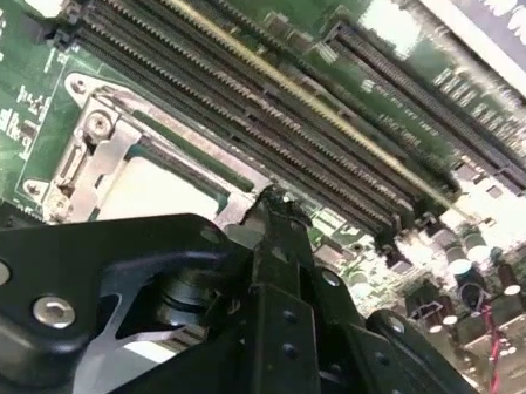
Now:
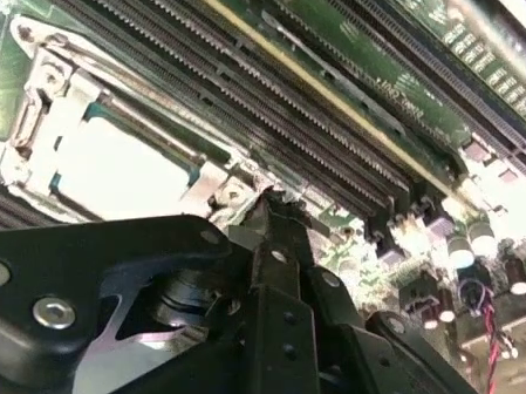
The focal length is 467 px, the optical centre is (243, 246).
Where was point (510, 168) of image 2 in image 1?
[495, 184]
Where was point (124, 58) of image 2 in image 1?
[164, 105]
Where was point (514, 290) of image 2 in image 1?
[507, 292]
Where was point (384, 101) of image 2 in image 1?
[387, 133]
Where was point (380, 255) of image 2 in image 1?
[390, 265]
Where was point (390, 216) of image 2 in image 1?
[397, 231]
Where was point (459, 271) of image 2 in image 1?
[458, 277]
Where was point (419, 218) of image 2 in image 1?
[423, 231]
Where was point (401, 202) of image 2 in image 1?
[405, 218]
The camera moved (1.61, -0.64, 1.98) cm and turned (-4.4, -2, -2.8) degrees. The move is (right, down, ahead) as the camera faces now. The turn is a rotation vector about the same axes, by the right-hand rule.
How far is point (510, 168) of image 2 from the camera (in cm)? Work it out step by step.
Match in image 1: (495, 184)
Lens distortion: small
With the camera's turn undone = (495, 184) rotated by (4.4, 2, 2.8) degrees = (524, 159)
Shift in x = 524 − 510 = 14 px
Pixels from centre = 524 − 243 = 281 px
Depth = (focal length × move right − pixels from centre × move ahead) ÷ shift = (467 × 1.61 − 281 × 1.98) ÷ 14 = (751.87 − 556.38) ÷ 14 = 195.49 ÷ 14 = 14.0 cm
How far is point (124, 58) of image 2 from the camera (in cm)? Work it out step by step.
Match in image 1: (164, 105)
Lens distortion: small
With the camera's turn undone = (164, 105) rotated by (4.4, 2, 2.8) degrees = (187, 62)
Shift in x = 187 − 124 = 63 px
Pixels from centre = 187 − 243 = -56 px
Depth = (focal length × move right − pixels from centre × move ahead) ÷ shift = (467 × 1.61 − (-56) × 1.98) ÷ 63 = (751.87 − (-110.88)) ÷ 63 = 862.75 ÷ 63 = 13.7 cm
